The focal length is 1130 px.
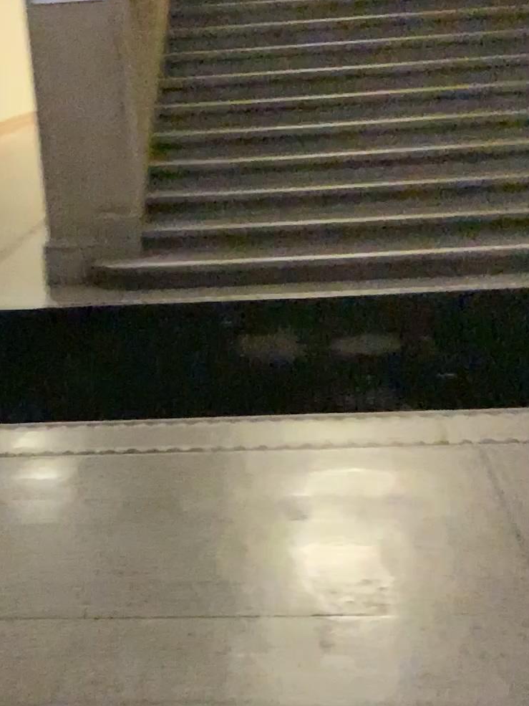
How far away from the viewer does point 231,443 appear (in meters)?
4.15

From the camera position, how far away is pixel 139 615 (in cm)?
292

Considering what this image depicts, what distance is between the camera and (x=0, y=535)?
343 centimetres

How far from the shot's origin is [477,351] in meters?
5.01

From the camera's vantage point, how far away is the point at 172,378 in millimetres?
4878

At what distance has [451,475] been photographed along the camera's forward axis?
3.75 metres

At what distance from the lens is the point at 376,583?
3.05 m

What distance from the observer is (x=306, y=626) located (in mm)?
2845
